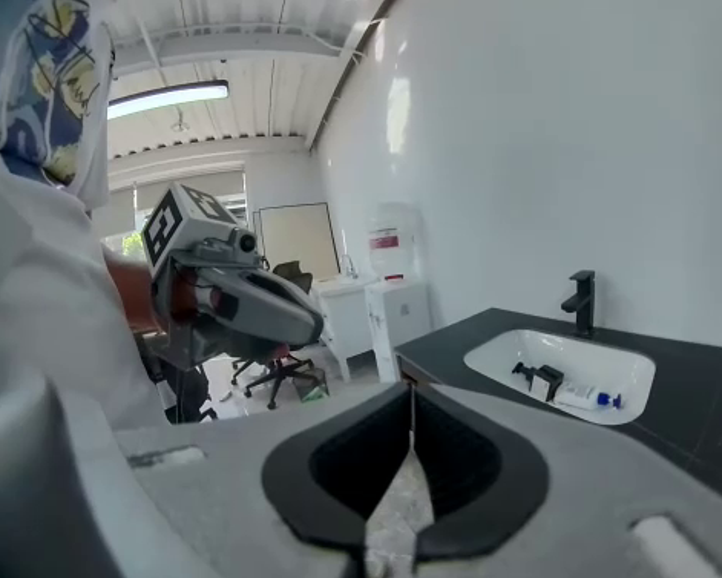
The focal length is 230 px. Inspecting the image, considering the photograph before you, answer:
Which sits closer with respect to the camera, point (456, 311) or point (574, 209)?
point (574, 209)

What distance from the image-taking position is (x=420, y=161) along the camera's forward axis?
1.104 meters

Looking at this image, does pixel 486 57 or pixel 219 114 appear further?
pixel 219 114

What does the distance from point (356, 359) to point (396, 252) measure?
1.285m

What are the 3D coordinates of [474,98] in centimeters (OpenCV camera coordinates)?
(42.3, -77.4, 67.9)

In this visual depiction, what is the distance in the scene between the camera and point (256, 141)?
317.0cm

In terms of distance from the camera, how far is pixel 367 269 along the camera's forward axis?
2.149m

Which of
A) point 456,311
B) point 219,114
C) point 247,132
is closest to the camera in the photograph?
point 456,311

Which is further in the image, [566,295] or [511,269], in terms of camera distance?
[511,269]

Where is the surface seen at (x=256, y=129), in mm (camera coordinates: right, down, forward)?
(-1653, -2286, 2967)

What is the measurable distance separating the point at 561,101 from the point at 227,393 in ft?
8.960

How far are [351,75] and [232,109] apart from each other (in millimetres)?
1630

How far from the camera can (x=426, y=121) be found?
0.981m

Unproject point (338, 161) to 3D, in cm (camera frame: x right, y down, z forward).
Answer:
(-31.1, -144.7, 247.2)

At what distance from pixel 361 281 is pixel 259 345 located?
184.7 cm

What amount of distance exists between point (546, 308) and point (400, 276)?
77.0 centimetres

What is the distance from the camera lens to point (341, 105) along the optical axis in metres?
2.120

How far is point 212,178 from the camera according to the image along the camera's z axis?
10.791ft

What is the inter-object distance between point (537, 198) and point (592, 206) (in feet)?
0.609

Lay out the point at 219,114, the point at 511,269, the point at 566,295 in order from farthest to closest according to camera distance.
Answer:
the point at 219,114 → the point at 511,269 → the point at 566,295

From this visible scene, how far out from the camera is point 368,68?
1427mm

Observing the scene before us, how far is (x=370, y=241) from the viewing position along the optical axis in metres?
1.294

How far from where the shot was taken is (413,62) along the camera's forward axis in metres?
0.950
